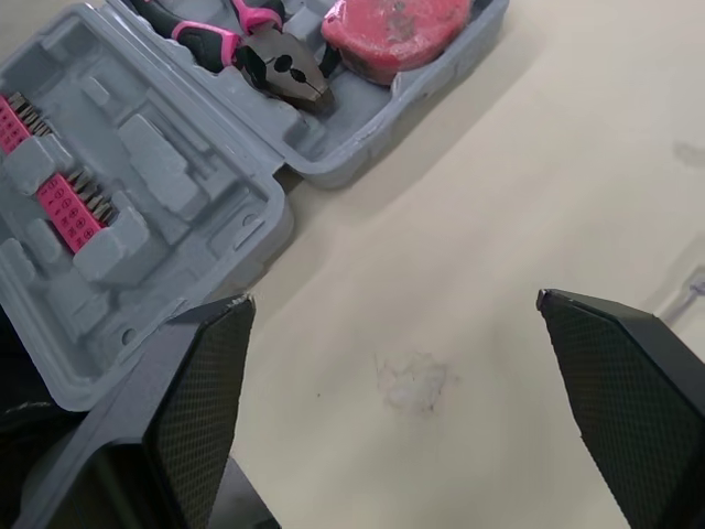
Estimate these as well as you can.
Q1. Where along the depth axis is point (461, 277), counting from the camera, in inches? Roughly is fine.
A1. around 6 in

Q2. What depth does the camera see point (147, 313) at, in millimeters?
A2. around 181 mm

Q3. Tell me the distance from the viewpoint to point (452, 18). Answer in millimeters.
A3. around 173 mm

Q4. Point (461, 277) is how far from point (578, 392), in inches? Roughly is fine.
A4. around 3 in

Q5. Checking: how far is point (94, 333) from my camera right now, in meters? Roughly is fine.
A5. around 0.18 m

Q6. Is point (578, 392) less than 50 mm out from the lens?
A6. nope

